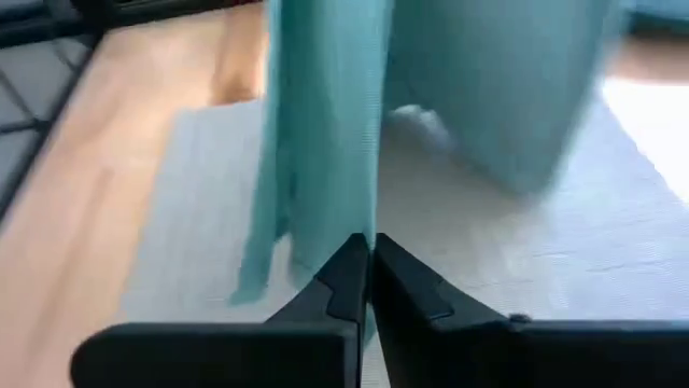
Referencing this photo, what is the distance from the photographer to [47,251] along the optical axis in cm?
24.4

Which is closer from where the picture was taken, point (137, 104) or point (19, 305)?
point (19, 305)

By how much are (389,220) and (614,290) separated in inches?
5.19

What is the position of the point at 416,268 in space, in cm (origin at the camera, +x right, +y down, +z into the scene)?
(1.6, 1.7, 8.0)

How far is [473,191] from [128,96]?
0.329m

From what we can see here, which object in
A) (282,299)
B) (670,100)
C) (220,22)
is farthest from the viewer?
(220,22)

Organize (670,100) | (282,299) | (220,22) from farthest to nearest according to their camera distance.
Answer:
(220,22) > (670,100) > (282,299)

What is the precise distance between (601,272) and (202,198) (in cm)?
26.2

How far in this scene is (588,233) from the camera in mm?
212

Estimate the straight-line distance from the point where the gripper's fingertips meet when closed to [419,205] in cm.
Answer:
13.3

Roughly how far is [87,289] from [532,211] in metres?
0.293

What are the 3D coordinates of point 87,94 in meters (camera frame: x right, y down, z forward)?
(-0.259, -0.102, 0.349)

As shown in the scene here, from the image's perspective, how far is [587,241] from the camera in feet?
0.687

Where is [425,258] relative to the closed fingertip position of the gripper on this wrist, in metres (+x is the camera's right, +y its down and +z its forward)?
(0.039, 0.020, 0.105)

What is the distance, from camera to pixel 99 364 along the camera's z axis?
36 millimetres

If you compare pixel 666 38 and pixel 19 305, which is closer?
pixel 19 305

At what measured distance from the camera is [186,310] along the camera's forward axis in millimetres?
210

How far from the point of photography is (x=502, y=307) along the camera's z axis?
0.192m

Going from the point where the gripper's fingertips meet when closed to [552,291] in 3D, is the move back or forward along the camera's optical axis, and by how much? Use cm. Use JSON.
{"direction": "forward", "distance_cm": 8.6}

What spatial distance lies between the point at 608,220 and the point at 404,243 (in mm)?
128

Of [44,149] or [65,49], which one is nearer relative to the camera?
[44,149]

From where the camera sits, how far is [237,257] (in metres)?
0.227

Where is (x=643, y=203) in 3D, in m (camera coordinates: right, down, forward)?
(0.190, 0.005, 0.221)

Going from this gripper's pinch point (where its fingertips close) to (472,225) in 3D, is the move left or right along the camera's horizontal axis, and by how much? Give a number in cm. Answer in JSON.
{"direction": "right", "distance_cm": 7.1}

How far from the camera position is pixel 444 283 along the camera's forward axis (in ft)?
0.238

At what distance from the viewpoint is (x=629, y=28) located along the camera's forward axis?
0.322m

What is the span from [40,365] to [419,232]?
23.7cm
